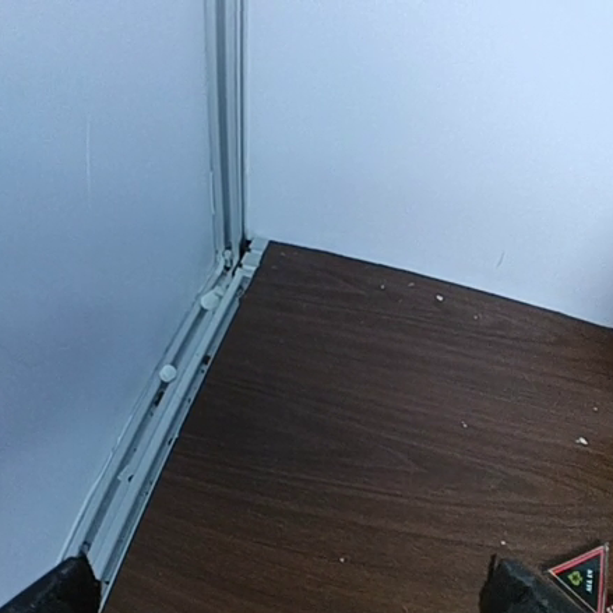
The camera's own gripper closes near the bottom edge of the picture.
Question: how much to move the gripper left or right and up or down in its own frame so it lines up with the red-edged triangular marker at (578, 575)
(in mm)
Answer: right 232, down 201

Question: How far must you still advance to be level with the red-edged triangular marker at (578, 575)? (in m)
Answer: 0.135

